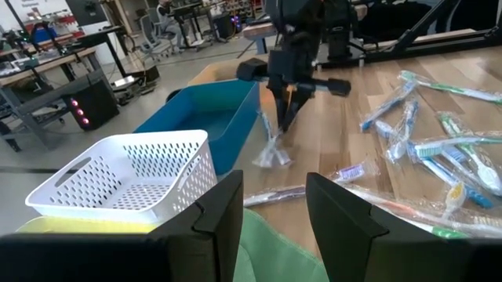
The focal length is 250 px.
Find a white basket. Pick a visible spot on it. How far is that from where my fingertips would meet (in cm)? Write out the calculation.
Where the fingertips would meet: pixel (276, 187), depth ~ 11.0 cm
White basket: pixel (134, 176), depth ~ 42.6 cm
Forward = object depth - fingertip depth = 42.6 - 11.0 = 31.6 cm
Right of the fingertips ~ -20.9 cm
Down from the fingertips ~ 3.7 cm
Total distance = sqrt(forward**2 + right**2 + down**2) = sqrt(31.6**2 + (-20.9)**2 + 3.7**2) = 38.1 cm
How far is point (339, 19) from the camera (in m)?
0.620
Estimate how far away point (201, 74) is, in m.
0.704
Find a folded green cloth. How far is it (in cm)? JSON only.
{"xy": [271, 254], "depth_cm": 26.2}
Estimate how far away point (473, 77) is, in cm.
48.8
